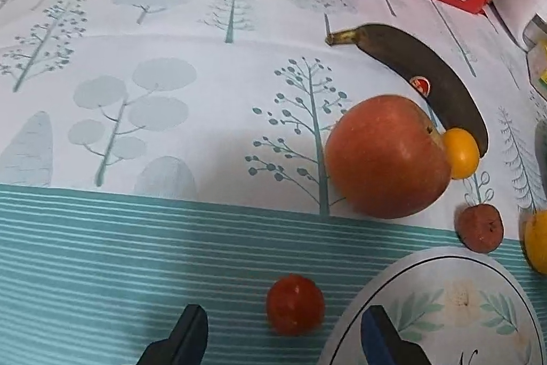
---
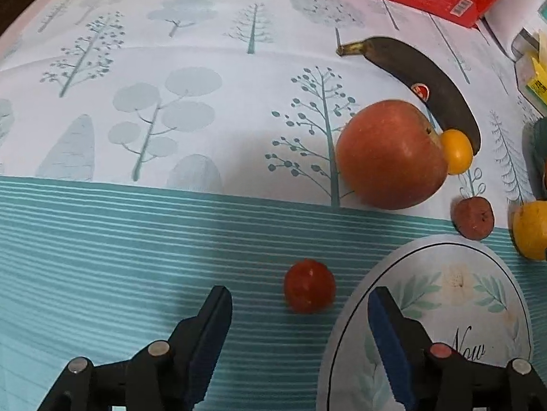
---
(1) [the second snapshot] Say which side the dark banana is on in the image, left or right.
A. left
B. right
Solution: B. right
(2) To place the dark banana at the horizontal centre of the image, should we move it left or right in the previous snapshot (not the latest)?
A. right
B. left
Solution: B. left
